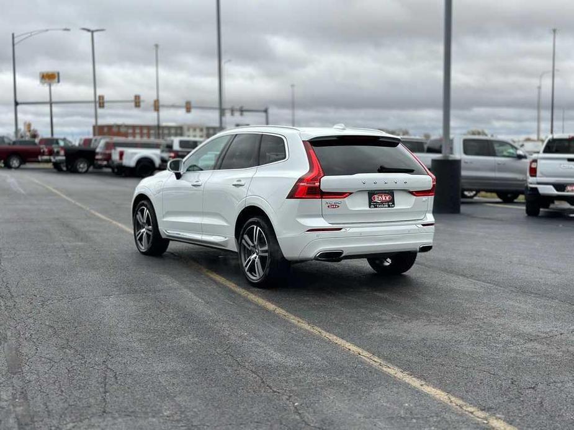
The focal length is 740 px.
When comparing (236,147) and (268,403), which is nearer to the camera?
(268,403)

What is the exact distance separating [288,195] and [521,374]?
10.0ft

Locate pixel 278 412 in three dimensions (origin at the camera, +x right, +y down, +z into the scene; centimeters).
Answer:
(-5, 111, 414)

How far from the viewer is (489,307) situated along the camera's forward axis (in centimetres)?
691

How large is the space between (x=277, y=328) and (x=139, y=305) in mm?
1556

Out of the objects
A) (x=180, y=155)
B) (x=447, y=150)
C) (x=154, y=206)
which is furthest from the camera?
(x=180, y=155)

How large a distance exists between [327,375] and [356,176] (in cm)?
291

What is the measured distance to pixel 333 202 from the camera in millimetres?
7176

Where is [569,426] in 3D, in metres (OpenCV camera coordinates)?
(1.51, 1.13, 3.94)

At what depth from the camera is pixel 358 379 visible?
15.5 feet

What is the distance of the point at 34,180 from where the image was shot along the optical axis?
3034 cm

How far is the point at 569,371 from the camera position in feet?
16.1

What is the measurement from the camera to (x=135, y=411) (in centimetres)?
416

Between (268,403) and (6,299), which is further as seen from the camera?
(6,299)

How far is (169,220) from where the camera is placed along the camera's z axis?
31.0 ft

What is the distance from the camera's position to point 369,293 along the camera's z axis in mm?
7520

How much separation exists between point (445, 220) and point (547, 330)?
9.30 metres

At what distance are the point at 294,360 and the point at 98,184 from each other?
2488cm

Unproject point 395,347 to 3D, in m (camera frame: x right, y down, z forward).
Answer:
(0.81, 0.98, 5.47)

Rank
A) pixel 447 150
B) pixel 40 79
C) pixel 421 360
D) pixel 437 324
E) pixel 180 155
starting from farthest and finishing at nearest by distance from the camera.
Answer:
1. pixel 40 79
2. pixel 180 155
3. pixel 447 150
4. pixel 437 324
5. pixel 421 360

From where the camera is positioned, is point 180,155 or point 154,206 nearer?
point 154,206

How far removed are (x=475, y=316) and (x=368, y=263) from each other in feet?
9.76

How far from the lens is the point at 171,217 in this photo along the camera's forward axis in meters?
9.40
